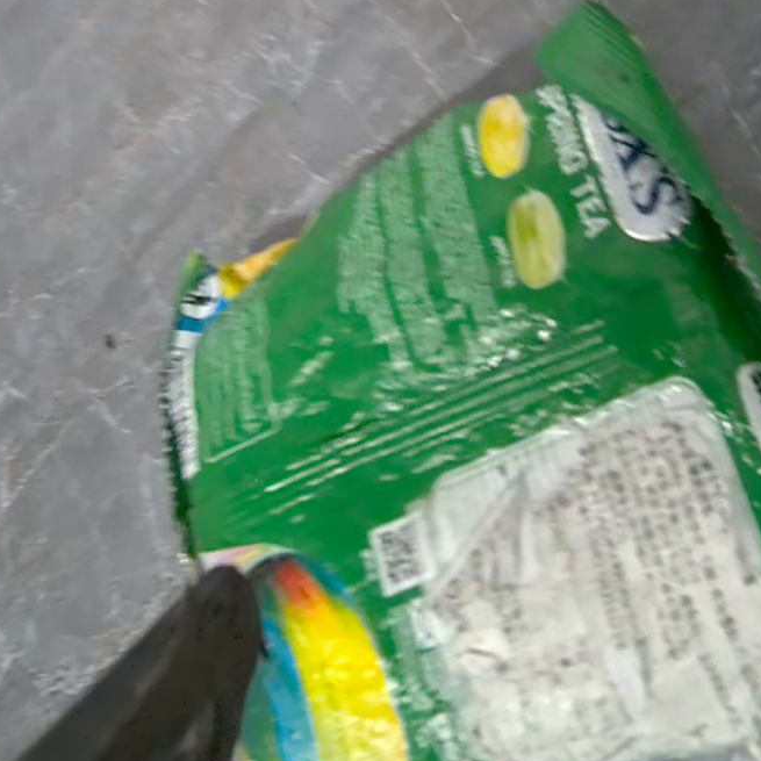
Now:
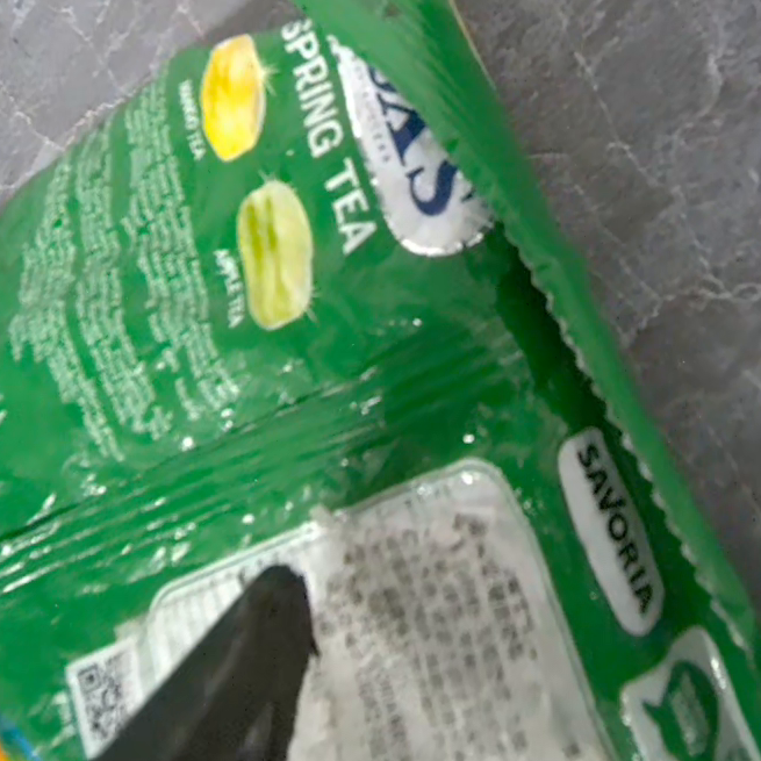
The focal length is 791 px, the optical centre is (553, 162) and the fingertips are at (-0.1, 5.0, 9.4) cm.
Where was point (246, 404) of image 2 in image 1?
[514, 342]
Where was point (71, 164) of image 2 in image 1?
[374, 182]
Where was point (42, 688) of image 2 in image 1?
[352, 547]
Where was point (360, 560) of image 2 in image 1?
[592, 452]
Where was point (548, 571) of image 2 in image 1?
[731, 454]
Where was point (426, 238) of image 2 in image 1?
[643, 229]
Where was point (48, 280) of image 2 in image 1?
[363, 259]
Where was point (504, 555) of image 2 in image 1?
[699, 444]
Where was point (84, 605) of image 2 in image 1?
[383, 489]
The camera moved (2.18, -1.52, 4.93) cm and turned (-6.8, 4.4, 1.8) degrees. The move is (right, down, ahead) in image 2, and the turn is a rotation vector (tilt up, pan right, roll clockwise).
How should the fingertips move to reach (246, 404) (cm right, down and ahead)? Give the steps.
Match in image 1: (514, 342)
Lens distortion: small
Without the rotation = (514, 342) rotated by (6.8, -4.4, -1.8) degrees = (458, 248)
Parallax in x = 458 - 246 = 212 px
Pixels from centre = 458 - 553 = -95 px
Depth = (focal length * move right - pixels from centre * move ahead) / parallax = (791 * 2.18 - (-95) * 4.93) / 212 = (1724.38 - (-468.35)) / 212 = 2192.73 / 212 = 10.3 cm
Right of the camera ~ -4.0 cm
Down from the camera ~ 3.0 cm
Offset = (right, down, depth) - fingertips = (-4.0, 3.0, 10.3) - (-0.1, 5.0, 9.4) = (-3.9, -2.0, 0.9) cm
Between the fingers? no
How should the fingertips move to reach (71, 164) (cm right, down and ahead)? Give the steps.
Match in image 1: (374, 182)
Lens distortion: small
Without the rotation = (374, 182) rotated by (6.8, -4.4, -1.8) degrees = (307, 94)
Parallax in x = 307 - 71 = 236 px
Pixels from centre = 307 - 553 = -246 px
Depth = (focal length * move right - pixels from centre * move ahead) / parallax = (791 * 2.18 - (-246) * 4.93) / 236 = (1724.38 - (-1212.78)) / 236 = 2937.16 / 236 = 12.4 cm
Right of the camera = (x - centre x) * depth / focal length = (71 - 553) * 12.4 / 791 = -7.6 cm
Down from the camera = (y - centre y) * depth / focal length = (164 - 162) * 12.4 / 791 = 0.0 cm
Offset = (right, down, depth) - fingertips = (-7.6, 0.0, 12.4) - (-0.1, 5.0, 9.4) = (-7.5, -5.0, 3.0) cm
Between the fingers? no
